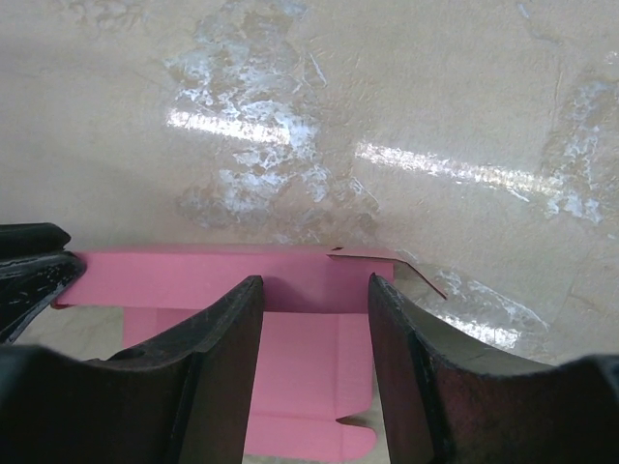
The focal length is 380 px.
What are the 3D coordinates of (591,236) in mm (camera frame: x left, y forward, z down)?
(-151, 208, -1)

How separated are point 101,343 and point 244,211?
0.454ft

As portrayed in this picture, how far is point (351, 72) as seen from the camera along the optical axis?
0.218m

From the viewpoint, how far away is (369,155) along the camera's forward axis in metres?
0.221

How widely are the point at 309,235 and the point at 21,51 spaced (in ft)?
0.735

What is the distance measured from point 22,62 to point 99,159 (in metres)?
0.082

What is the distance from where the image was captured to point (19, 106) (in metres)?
0.250

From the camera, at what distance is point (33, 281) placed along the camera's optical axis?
0.151m

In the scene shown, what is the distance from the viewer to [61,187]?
0.252 metres

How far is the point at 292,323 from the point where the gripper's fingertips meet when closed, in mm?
93

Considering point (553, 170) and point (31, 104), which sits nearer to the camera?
point (553, 170)

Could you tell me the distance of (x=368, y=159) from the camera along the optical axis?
0.221 meters

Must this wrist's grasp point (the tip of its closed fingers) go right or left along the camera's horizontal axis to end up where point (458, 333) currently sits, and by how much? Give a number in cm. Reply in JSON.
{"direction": "right", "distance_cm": 3.5}

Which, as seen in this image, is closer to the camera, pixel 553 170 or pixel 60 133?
pixel 553 170

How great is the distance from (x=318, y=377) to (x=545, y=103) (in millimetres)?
203

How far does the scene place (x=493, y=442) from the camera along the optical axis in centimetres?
5.1

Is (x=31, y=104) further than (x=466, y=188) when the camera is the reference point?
Yes

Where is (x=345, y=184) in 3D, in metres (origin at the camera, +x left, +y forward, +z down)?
(-0.017, 0.225, -0.032)

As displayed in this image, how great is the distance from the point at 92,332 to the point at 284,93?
8.07 inches

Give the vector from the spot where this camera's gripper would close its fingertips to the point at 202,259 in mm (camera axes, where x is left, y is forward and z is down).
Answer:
(46, 9, -9)

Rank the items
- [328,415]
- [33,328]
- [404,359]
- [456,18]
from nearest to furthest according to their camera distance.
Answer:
[404,359]
[456,18]
[328,415]
[33,328]

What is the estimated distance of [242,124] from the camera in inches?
9.05

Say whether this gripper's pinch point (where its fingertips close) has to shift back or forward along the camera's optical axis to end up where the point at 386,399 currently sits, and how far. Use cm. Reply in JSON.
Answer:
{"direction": "back", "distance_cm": 4.0}

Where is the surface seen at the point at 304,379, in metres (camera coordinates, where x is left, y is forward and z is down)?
(0.008, 0.235, 0.088)

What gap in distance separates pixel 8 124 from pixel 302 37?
8.10 inches

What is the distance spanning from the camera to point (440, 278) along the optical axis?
8.74 inches

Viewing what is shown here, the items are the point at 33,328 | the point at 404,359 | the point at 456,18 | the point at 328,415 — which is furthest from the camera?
the point at 33,328
